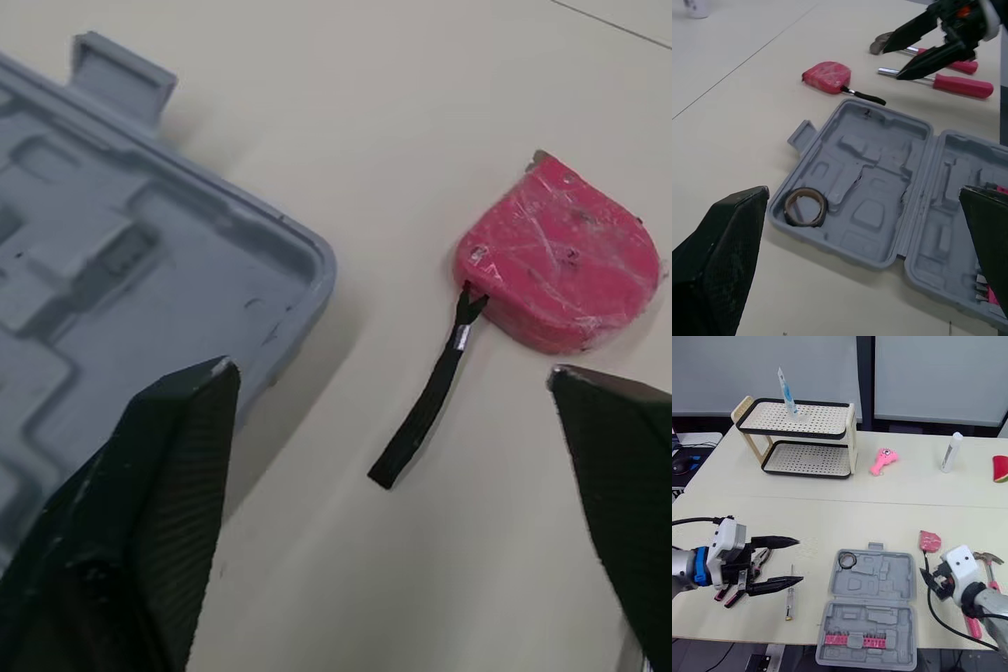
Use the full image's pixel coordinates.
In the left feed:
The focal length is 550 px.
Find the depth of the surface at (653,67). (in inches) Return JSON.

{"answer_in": 9.7}

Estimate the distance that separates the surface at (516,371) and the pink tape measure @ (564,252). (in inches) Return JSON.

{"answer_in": 1.6}

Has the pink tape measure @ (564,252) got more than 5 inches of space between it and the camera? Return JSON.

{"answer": true}

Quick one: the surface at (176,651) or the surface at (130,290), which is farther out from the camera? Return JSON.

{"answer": "surface at (130,290)"}

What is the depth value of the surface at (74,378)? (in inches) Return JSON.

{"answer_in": 6.4}

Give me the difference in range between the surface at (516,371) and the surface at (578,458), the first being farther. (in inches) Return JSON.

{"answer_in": 3.4}

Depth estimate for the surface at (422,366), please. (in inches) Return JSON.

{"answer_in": 7.0}

